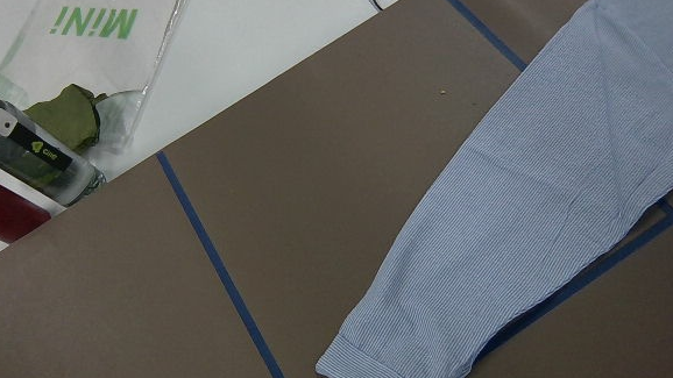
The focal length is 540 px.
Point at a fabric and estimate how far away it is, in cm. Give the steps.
Location: (618, 108)
Edge pixels: (487, 115), (613, 244)
Apparent span = sqrt((613 - 487)^2 + (244 - 115)^2) = 180 px
True span ≈ 18.6 cm
Distance = focal length * true span / apparent span = 540 * 18.6 / 180 = 55.8 cm
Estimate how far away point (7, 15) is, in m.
0.948
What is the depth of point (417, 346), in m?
0.504
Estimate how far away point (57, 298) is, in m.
0.599
